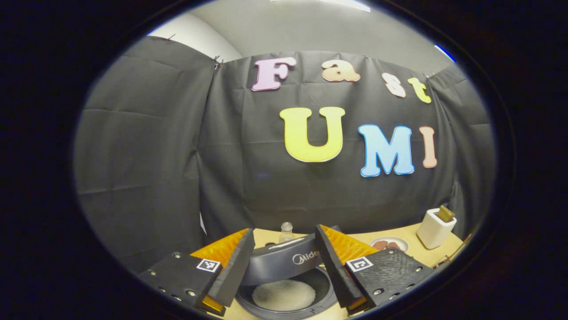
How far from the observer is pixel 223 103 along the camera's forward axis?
811 mm

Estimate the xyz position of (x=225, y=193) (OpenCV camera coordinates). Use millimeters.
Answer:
(-364, 214, 792)

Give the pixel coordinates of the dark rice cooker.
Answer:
(284,265)

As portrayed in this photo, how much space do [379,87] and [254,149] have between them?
0.921 metres

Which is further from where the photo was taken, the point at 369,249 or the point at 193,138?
the point at 193,138

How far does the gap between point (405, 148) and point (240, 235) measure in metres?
0.907

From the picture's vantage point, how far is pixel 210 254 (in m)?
0.082

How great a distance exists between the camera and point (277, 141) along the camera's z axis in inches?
29.18

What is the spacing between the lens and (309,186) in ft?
2.342

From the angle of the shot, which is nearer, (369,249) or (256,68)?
(369,249)

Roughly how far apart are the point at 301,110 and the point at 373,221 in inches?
32.61

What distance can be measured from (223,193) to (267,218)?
317 mm

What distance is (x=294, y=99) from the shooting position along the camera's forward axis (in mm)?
742

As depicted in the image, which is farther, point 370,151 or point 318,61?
point 318,61

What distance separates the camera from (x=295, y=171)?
0.724 metres

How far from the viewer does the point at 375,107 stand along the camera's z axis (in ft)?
2.146

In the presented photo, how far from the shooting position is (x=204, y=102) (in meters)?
0.811

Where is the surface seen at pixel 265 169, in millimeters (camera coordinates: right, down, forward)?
(-106, 42, 749)
